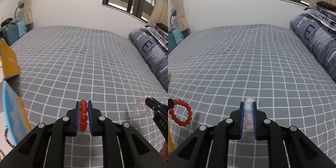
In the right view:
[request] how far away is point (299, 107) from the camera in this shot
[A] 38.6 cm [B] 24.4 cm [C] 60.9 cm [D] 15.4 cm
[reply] [B]
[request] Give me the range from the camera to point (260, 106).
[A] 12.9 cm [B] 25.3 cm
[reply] [B]
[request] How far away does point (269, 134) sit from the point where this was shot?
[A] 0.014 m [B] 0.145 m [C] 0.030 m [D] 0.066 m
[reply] [D]
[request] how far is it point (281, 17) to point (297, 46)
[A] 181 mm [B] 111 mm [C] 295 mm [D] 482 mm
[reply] [D]
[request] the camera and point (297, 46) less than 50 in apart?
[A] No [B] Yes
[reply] [B]
